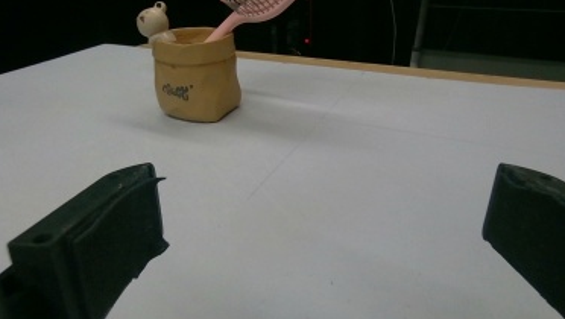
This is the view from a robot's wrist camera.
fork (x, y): fork not visible
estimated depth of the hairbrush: 29.2cm
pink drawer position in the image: not in view
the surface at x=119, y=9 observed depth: 138.4cm
